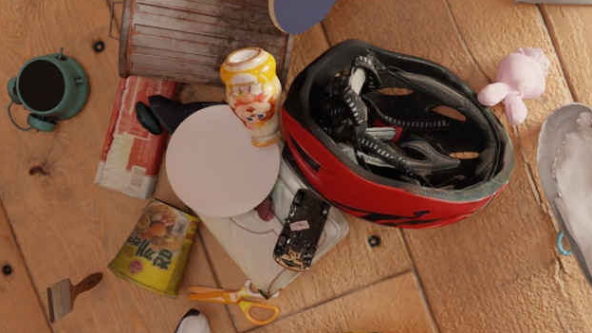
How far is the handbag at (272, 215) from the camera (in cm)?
108.6
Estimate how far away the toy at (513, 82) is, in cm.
102.7
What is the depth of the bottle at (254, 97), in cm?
98.4
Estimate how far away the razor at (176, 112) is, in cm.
110.0
